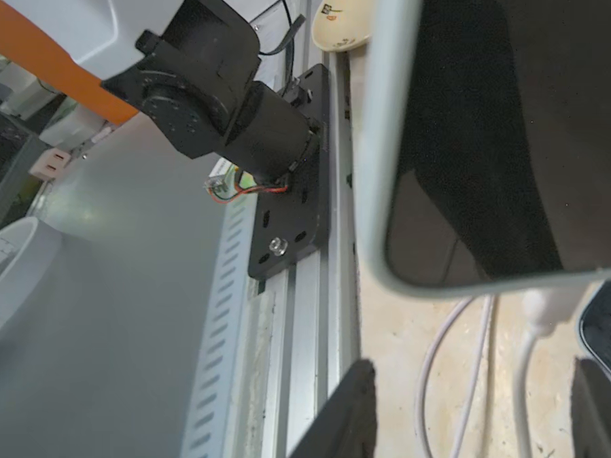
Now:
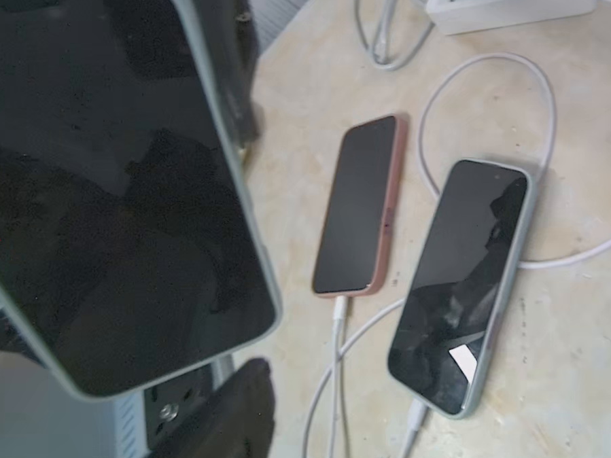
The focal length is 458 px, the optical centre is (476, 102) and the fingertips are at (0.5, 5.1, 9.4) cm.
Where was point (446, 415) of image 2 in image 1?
out of view
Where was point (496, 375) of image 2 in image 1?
out of view
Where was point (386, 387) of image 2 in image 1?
[561, 350]
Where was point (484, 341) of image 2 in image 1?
out of view
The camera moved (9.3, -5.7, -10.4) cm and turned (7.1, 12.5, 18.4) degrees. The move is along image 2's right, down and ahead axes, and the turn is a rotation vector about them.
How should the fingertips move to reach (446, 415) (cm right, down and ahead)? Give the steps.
Match in image 1: out of view, so can't triangulate
Depth ≈ 27.0 cm
Right of the camera ≈ -1.8 cm
Down from the camera ≈ 17.2 cm
Offset = (right, down, depth) - fingertips = (-1.8, 17.2, 27.0) - (0.5, 5.1, 9.4) = (-2.3, 12.1, 17.6) cm
Is that point where the fingertips would close? no
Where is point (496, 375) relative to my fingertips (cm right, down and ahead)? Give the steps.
Match in image 1: out of view, so can't triangulate
Depth ≈ 27.3 cm
Right of the camera ≈ 1.2 cm
Down from the camera ≈ 15.1 cm
Offset = (right, down, depth) - fingertips = (1.2, 15.1, 27.3) - (0.5, 5.1, 9.4) = (0.7, 10.0, 17.9) cm
Is that point where the fingertips would close? no
